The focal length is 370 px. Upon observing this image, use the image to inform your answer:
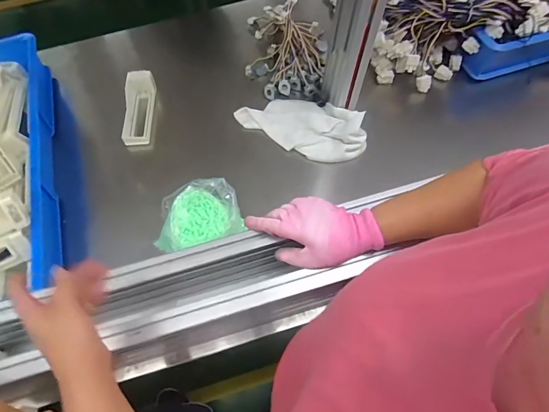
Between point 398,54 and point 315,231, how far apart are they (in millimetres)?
501

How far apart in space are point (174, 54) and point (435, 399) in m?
0.991

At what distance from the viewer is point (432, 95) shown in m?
0.848

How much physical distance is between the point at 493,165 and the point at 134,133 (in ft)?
2.108

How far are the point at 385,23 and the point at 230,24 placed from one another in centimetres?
41.7

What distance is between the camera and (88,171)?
822 mm

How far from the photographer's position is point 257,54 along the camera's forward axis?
91.5 centimetres

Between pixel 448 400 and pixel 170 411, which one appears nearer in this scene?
pixel 448 400

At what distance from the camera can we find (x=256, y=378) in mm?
1246

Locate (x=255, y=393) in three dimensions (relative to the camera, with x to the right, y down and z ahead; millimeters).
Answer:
(-71, 657, 1319)

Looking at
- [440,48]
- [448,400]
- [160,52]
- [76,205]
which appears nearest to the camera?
[448,400]

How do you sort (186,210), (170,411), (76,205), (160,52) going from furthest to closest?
(170,411), (160,52), (76,205), (186,210)

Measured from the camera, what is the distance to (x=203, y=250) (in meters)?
0.513

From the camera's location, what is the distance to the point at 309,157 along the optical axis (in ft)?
2.422

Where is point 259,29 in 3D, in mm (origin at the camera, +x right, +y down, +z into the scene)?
(-39, -420, 896)

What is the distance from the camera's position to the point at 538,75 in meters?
0.846

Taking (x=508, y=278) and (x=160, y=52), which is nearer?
(x=508, y=278)

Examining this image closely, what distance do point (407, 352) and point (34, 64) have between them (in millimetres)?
912

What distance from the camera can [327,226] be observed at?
486 mm

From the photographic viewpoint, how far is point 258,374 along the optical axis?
125.8cm

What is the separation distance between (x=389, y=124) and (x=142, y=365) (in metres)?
0.702

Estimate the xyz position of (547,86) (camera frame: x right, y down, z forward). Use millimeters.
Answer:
(573, -253, 851)

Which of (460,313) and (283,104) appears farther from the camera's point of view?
(283,104)
